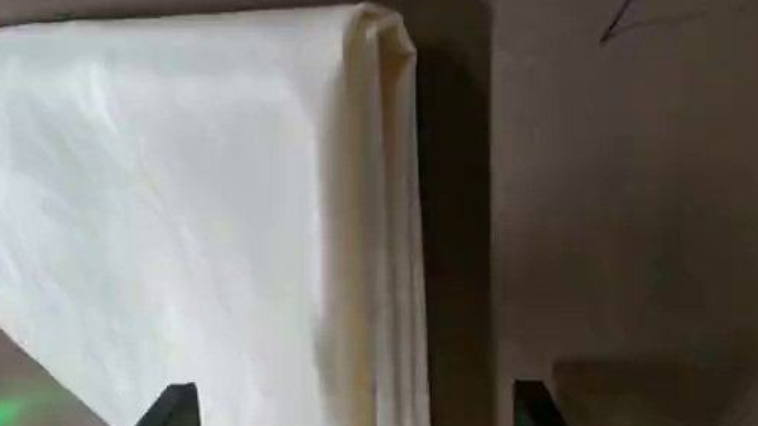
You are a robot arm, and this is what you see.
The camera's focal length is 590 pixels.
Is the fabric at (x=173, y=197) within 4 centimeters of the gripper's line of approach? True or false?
false
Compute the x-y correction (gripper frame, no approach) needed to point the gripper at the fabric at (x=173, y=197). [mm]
68 millimeters left and 44 millimeters up
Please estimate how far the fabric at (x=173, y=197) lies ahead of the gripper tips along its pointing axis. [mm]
52 millimeters
